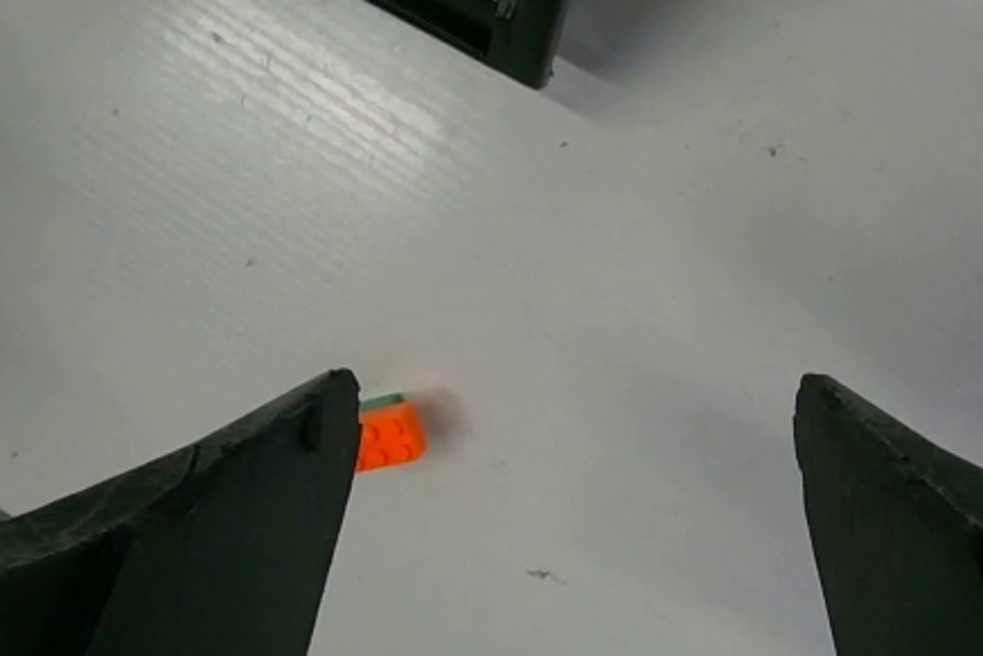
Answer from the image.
Q1. Where along the depth axis is the orange lego @ column 393, row 433, counting from the camera?
A1. Approximately 264 millimeters.

Q2. is it lined up with the orange lego @ column 393, row 433 within 50 millimeters or not
(yes/no)
A2. No.

